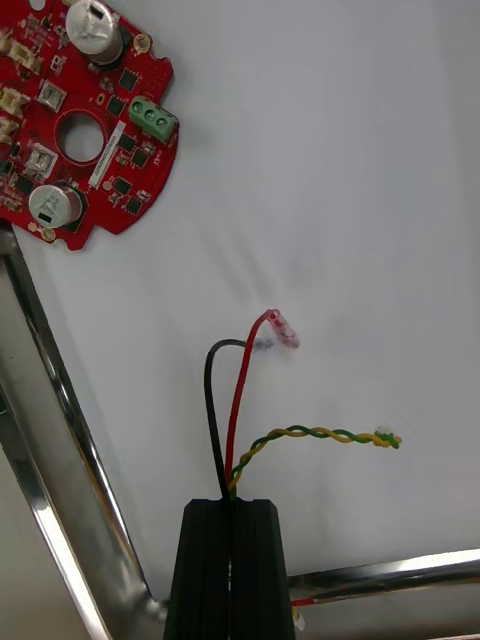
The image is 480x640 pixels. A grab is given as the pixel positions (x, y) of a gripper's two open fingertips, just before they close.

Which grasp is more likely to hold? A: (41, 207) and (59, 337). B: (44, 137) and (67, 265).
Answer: B

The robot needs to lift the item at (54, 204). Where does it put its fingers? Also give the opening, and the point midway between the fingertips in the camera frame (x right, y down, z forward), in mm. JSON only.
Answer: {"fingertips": [[49, 155], [71, 250]], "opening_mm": 37, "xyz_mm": [-70, -47, 160]}

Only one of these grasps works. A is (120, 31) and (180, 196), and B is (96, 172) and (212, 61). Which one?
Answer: B

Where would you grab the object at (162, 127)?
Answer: [[136, 161], [172, 79]]

